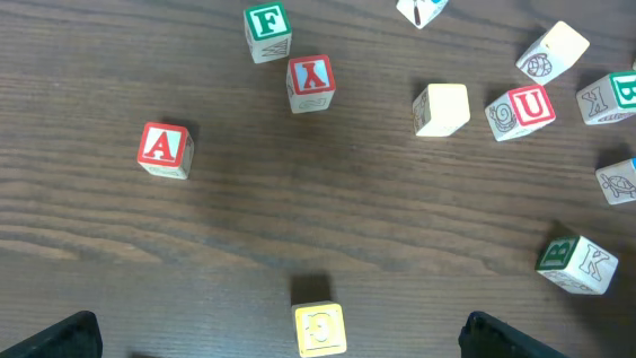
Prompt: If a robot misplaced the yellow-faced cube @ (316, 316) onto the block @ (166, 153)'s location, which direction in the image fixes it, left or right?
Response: Right.

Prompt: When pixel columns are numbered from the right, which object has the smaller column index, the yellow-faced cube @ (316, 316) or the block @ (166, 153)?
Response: The yellow-faced cube.

